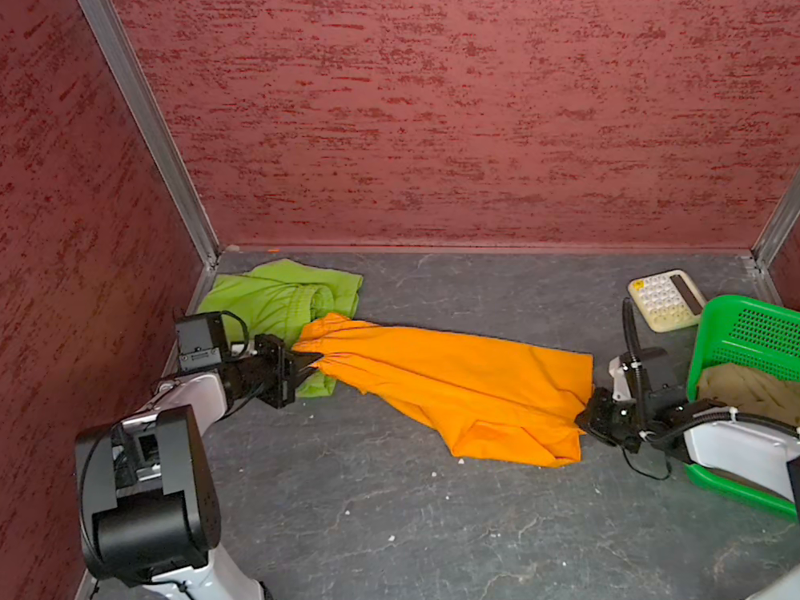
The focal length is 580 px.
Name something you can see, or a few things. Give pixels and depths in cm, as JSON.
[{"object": "cream desk calculator", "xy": [668, 301], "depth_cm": 113.9}]
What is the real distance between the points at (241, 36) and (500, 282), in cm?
63.9
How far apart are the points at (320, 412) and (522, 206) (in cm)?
57.0
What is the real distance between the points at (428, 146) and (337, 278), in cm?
32.0
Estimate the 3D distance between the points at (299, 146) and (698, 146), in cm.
74.6
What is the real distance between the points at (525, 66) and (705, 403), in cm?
60.2
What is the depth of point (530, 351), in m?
1.070
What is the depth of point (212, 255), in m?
1.266
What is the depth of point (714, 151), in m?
1.096
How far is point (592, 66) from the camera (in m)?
0.962
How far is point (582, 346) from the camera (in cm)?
110.0
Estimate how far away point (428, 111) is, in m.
1.020
